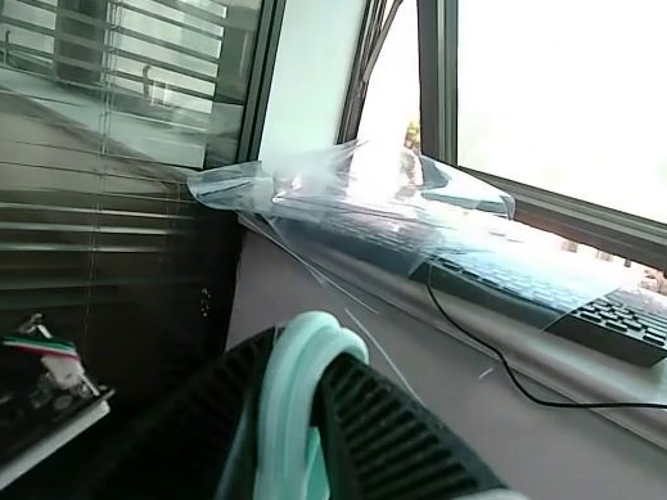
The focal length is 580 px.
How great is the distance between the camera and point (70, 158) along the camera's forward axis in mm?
608

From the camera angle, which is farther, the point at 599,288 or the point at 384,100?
the point at 384,100

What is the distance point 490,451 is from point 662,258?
0.318 meters

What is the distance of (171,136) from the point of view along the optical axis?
0.670m

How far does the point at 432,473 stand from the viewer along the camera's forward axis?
3.54 inches

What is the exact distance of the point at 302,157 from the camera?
2.414 feet

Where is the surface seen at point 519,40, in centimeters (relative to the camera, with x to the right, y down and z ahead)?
(24.2, -27.3, 76.7)

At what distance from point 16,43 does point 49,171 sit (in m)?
0.129

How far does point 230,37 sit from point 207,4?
1.75 inches

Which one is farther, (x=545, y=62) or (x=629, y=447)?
(x=545, y=62)

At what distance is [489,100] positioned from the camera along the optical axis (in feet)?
2.676

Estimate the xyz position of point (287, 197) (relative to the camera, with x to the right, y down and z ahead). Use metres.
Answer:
(-0.052, -0.059, 0.651)

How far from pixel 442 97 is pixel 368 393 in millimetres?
777

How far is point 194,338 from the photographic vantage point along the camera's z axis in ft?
2.561

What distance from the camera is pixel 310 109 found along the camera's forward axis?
76.5 centimetres

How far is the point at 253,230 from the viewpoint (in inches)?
28.61

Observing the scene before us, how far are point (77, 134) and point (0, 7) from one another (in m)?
0.135

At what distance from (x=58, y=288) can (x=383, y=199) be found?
1.266ft

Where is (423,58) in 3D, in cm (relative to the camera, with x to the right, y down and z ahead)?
(12.4, -26.5, 81.1)

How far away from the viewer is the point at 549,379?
47.8cm
